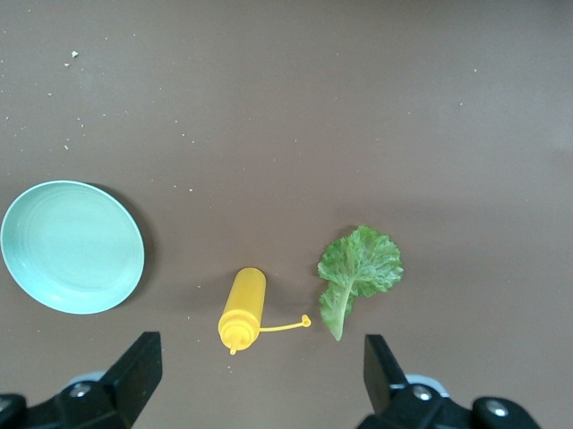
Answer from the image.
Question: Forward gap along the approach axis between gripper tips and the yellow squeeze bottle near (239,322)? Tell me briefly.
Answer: 20.9 cm forward.

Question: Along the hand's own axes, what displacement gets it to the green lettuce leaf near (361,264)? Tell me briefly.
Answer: Go 11.9 cm right, 5.0 cm down and 33.6 cm forward.

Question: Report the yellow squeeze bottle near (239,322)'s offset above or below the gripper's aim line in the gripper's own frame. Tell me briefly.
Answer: Move 8.2 cm down.

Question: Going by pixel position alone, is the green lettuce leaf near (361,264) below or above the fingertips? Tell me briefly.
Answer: The green lettuce leaf near (361,264) appears above the fingertips in the image.

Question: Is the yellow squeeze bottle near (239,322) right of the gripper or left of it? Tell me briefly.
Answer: I'd say left.

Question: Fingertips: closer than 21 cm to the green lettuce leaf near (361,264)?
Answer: No

